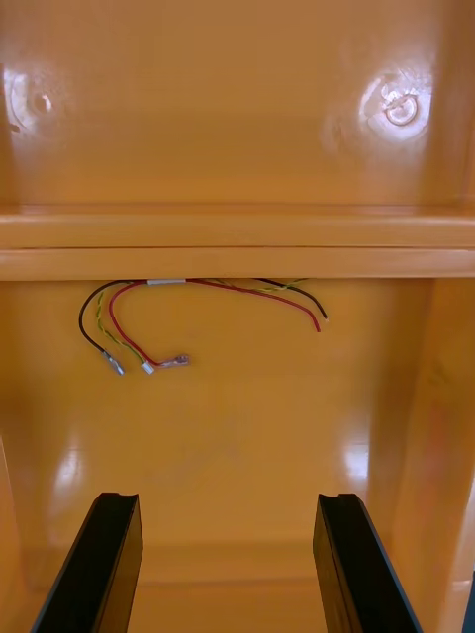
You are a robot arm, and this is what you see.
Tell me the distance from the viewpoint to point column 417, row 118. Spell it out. two hundred thirty-four millimetres
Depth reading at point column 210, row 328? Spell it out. two hundred sixty-four millimetres
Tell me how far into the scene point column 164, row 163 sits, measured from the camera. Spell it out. two hundred thirty-three millimetres
